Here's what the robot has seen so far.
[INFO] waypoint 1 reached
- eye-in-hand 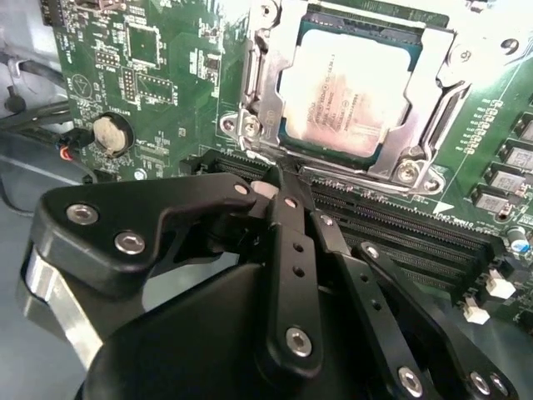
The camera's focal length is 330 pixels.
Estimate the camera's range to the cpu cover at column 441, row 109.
4.7 inches
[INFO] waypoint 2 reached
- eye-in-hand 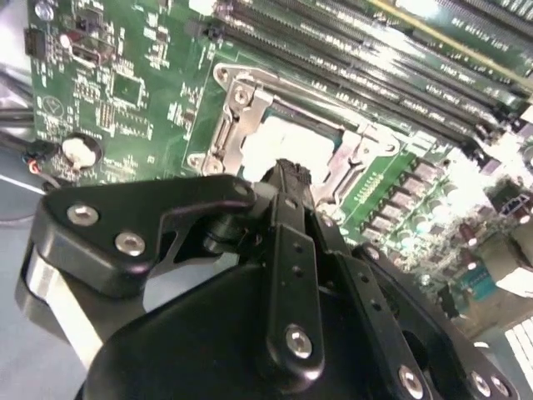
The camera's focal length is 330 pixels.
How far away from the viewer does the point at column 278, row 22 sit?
5.6 inches
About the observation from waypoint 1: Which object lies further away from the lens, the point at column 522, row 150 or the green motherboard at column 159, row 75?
The green motherboard at column 159, row 75
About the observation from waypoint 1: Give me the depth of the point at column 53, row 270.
2.7 inches
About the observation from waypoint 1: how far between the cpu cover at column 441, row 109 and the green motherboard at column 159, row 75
4.8 inches
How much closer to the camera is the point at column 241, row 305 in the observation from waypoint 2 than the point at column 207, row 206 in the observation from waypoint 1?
0.9 inches
